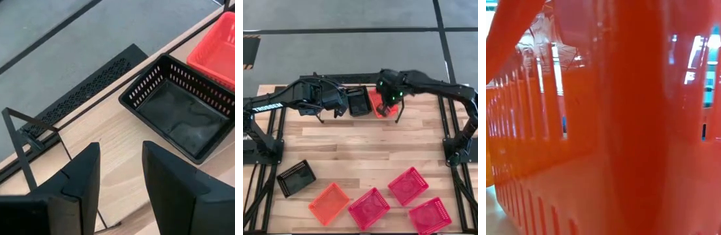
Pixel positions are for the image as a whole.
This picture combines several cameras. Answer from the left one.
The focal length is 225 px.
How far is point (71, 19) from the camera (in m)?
1.914
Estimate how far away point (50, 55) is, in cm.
181.3
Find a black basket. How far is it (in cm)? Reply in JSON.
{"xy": [185, 107], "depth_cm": 38.6}
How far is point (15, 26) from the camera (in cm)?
212.5
